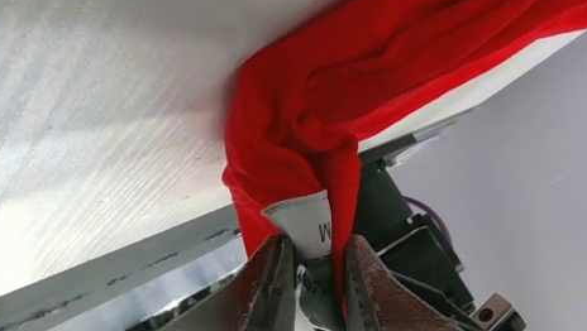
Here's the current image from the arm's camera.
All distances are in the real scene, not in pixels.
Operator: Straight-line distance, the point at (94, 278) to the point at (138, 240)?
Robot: about 4.8 cm
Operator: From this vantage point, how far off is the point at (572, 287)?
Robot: about 73.5 cm
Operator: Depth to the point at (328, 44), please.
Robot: about 13.0 cm
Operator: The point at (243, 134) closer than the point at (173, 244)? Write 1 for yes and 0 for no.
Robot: 1
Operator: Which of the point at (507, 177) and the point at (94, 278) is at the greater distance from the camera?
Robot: the point at (507, 177)
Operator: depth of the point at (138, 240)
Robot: about 25.3 cm
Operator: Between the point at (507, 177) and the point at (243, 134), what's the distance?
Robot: about 69.9 cm
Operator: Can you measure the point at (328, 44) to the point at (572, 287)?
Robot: about 74.3 cm
